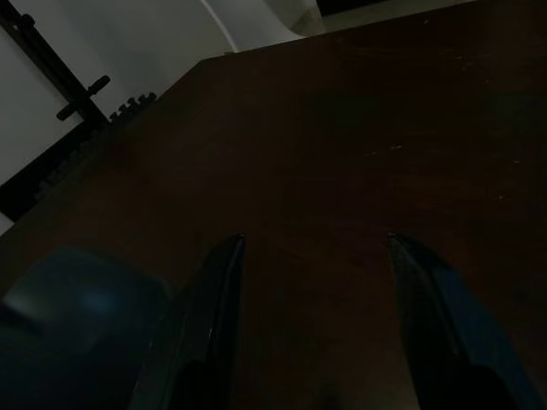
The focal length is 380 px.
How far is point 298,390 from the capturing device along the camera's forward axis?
169mm

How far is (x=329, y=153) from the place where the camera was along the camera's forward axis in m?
0.284

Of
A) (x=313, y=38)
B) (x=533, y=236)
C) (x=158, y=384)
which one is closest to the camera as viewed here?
(x=158, y=384)

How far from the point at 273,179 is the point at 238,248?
0.196 meters

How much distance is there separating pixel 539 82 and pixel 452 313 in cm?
24.3

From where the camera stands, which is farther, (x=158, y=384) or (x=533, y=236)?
(x=533, y=236)

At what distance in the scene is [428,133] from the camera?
0.252 metres

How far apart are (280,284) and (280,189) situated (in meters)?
0.086

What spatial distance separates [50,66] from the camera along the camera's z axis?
1045 mm

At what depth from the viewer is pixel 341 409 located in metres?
0.157

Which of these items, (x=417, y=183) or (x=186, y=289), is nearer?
(x=186, y=289)

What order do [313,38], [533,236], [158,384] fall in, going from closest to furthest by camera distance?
[158,384]
[533,236]
[313,38]

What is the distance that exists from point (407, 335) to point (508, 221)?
0.126 metres

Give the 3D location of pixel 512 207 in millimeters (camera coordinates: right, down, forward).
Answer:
(120, 1, 187)

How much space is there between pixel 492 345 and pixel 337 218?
0.540 ft

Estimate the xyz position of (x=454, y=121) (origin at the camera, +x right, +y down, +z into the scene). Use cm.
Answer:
(12.2, -5.6, 25.0)

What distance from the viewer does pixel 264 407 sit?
170mm

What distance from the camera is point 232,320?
83 mm

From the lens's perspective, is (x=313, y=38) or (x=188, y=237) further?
(x=313, y=38)

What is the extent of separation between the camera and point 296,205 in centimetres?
25.8

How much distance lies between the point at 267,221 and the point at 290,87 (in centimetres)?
20.0

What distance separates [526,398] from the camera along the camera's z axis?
0.061 metres

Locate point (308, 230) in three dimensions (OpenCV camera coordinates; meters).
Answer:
(0.022, 0.016, 0.234)
